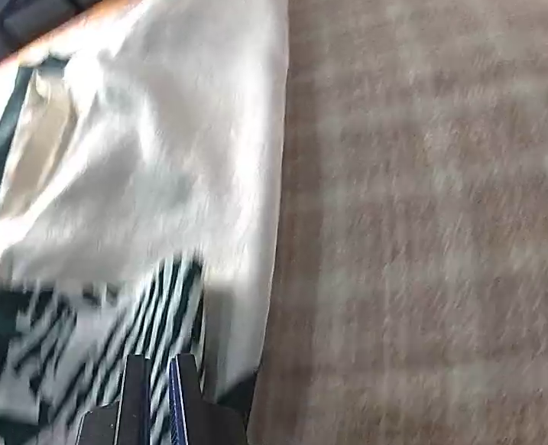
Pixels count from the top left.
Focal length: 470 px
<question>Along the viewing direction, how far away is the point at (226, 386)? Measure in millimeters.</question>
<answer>around 157 mm</answer>
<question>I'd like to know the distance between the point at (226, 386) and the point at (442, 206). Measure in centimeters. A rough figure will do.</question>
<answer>around 10 cm</answer>
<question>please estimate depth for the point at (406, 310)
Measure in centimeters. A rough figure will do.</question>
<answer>around 16 cm</answer>
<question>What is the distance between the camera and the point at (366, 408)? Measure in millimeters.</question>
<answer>around 142 mm</answer>
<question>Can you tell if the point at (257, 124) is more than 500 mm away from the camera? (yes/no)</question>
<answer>no</answer>
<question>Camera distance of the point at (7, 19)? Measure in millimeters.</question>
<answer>around 870 mm</answer>
